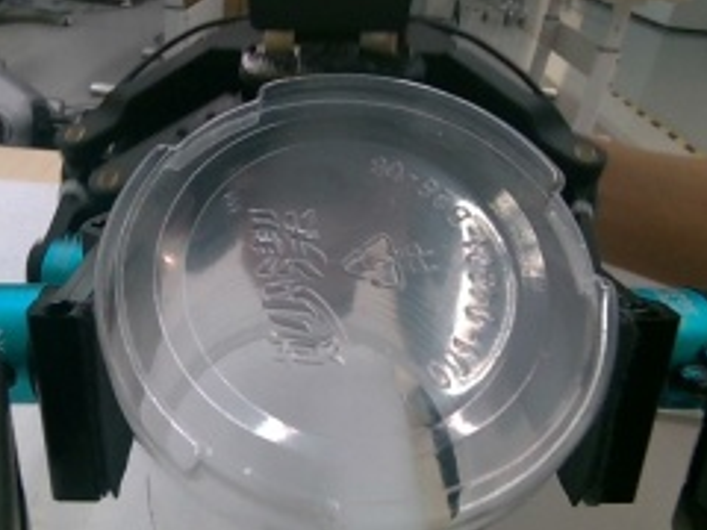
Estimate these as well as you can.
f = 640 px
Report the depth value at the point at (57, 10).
Maybe 353.6cm.

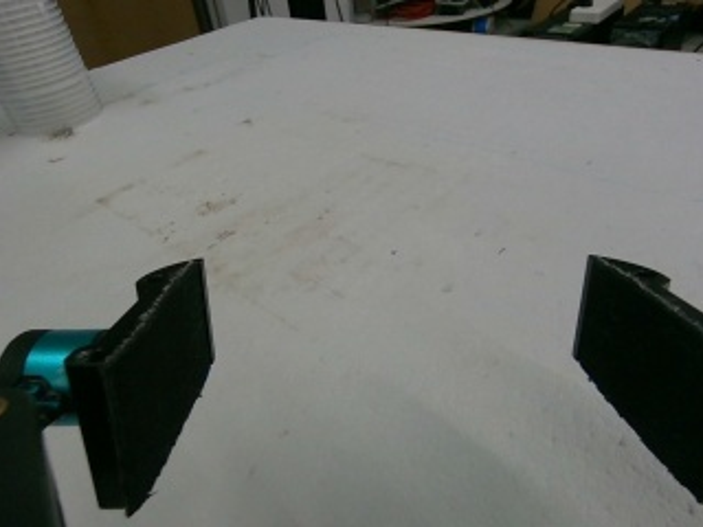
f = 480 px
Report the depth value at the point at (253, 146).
Maybe 30.6cm.

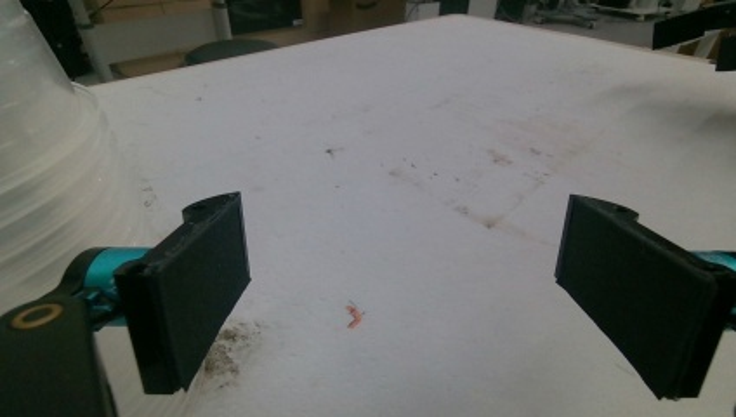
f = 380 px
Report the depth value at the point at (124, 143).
Maybe 26.5cm.

